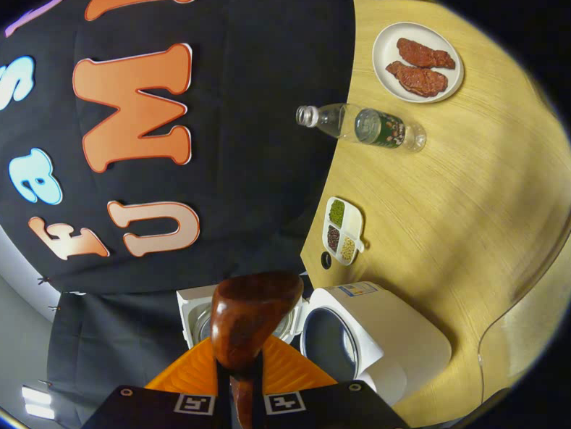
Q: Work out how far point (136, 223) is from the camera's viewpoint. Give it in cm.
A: Approximately 69.5 cm.
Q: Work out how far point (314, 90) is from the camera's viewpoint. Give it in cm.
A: Approximately 57.0 cm.
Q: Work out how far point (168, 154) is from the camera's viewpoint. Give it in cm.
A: Approximately 56.5 cm.
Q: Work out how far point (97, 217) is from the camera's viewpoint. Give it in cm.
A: Approximately 61.5 cm.
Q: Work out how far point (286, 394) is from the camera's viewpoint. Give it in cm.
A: Approximately 6.3 cm.
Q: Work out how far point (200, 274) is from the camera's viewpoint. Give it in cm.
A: Approximately 97.6 cm.
